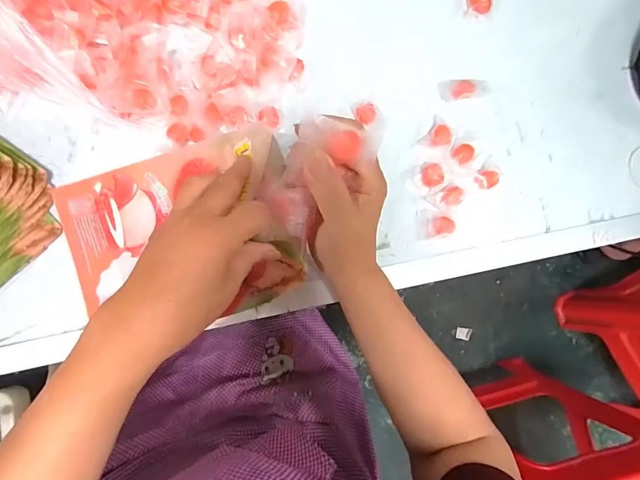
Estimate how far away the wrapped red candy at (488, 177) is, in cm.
38.5
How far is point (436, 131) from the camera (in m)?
0.384
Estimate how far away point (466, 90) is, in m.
0.391
